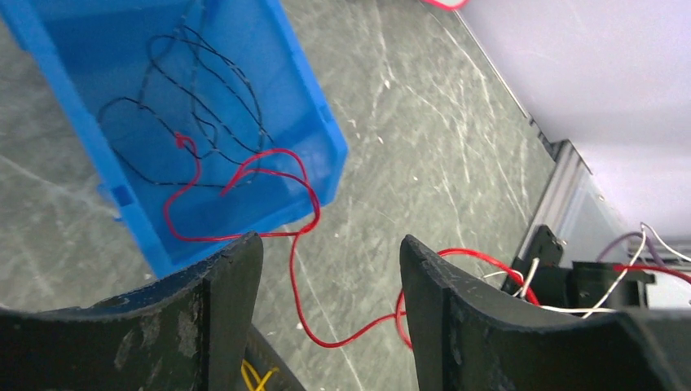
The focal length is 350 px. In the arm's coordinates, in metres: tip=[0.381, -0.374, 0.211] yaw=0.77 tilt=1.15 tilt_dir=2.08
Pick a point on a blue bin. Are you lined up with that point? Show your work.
Blue bin: at (85, 37)
Going straight down, the gripper lands at: (228, 251)
Error right in the image ≈ -0.127 m
Error up in the image ≈ 0.165 m
Image right, in the arm's axes = (cos(yaw), sin(yaw)) = (cos(0.77), sin(0.77)) = (0.718, 0.696)
Image up, in the arm's axes = (-sin(yaw), cos(yaw)) = (-0.696, 0.718)
Move = error right × image right + error up × image up = -0.127 × (0.718, 0.696) + 0.165 × (-0.696, 0.718) = (-0.206, 0.030) m
New position = tip + move = (0.381, -0.374) + (-0.206, 0.030) = (0.175, -0.344) m
Length of the move = √((-0.206)² + 0.030²) = 0.208 m
Lined up (within 0.02 m)? 0.208 ≥ 0.02, so no
